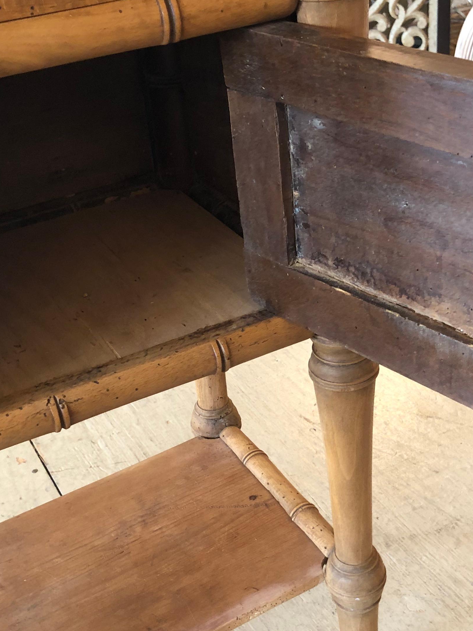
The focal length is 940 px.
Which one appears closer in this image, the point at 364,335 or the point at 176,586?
the point at 364,335

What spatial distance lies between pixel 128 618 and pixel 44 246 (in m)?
0.33

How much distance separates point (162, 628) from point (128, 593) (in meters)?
0.06

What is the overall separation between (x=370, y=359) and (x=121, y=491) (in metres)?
0.45

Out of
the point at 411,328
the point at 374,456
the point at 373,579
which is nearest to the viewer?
the point at 411,328

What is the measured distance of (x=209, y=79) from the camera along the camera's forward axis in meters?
0.82

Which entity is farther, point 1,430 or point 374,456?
point 374,456

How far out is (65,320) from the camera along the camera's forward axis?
698mm

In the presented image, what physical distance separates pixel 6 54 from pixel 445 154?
232mm

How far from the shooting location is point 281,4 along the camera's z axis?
0.57 metres

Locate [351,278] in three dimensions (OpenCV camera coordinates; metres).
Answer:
(0.07, -0.02, 0.56)

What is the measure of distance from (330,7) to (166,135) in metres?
0.36

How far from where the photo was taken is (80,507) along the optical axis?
37.2 inches

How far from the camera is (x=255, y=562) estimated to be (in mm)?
835

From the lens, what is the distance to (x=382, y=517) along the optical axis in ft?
3.41

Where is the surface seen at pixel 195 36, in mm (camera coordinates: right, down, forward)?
(-25, -174, 597)

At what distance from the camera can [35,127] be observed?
2.95ft

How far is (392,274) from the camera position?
1.72ft

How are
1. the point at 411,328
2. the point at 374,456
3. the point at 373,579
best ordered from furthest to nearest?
the point at 374,456 > the point at 373,579 > the point at 411,328

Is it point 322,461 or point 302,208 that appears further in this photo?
point 322,461

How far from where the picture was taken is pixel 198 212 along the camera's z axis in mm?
872

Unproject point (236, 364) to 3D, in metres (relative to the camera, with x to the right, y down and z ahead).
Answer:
(0.00, 0.04, 0.69)

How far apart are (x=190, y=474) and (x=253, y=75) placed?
52 centimetres
